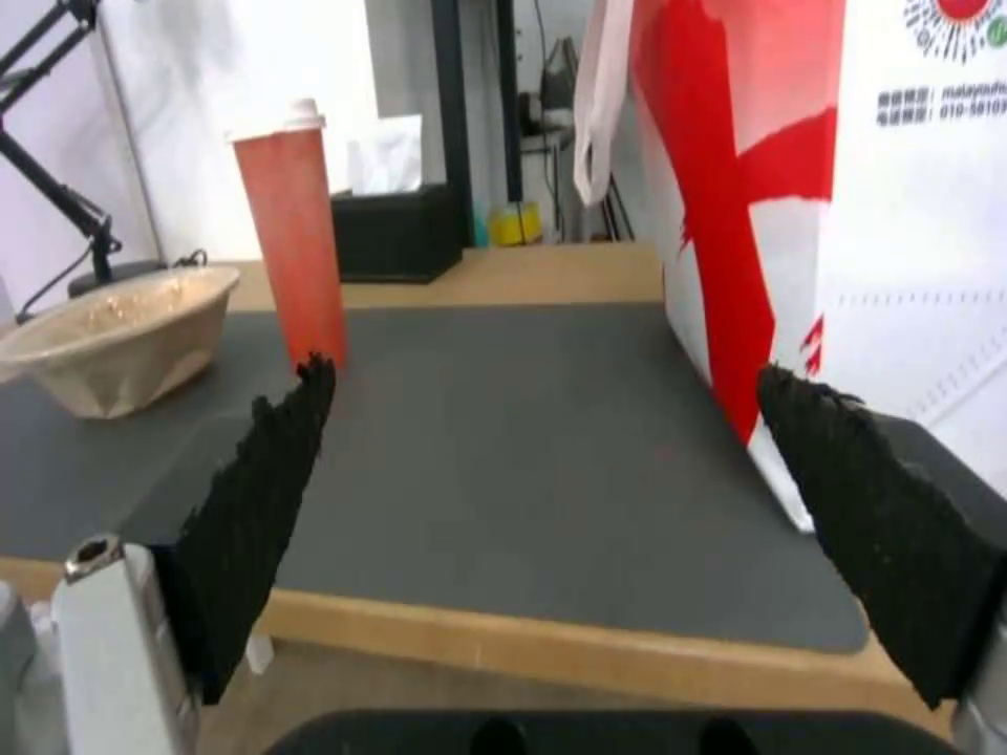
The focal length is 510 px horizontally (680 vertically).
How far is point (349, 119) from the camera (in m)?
0.896
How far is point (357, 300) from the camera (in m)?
0.709
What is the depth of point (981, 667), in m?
0.071
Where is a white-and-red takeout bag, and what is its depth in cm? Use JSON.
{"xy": [840, 209], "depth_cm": 23.0}
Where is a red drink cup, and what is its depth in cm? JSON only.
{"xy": [291, 253], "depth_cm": 46.6}
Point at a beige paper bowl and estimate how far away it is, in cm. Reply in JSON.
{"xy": [119, 335], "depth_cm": 42.2}
